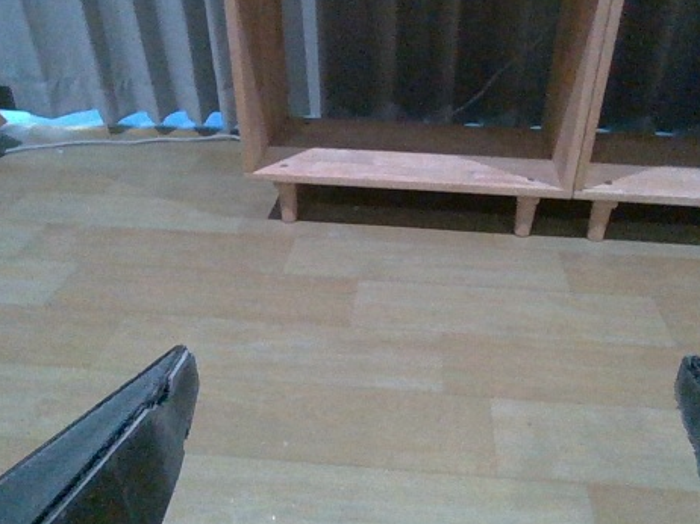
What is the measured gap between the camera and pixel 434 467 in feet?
2.347

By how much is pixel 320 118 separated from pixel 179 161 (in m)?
0.347

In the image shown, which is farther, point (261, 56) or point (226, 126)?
point (226, 126)

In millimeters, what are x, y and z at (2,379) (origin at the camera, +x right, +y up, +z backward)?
(-476, -161, -853)

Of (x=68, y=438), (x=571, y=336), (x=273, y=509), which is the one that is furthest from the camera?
(x=571, y=336)

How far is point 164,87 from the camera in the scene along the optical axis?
153.1 cm

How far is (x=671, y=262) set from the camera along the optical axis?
3.471 feet

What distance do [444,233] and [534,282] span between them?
0.209 meters

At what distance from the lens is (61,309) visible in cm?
97.5

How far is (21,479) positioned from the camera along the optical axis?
73 millimetres

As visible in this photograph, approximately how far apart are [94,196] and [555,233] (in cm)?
94.2

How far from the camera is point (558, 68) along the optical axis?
116.6 centimetres

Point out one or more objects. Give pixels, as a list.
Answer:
- white cable (126, 143)

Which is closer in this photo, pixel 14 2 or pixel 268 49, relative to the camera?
pixel 268 49

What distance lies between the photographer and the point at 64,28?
1.467 metres

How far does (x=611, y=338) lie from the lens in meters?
0.893

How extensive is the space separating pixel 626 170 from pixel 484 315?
0.470m

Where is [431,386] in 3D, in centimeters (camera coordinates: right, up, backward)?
(11.0, -16.9, -81.9)
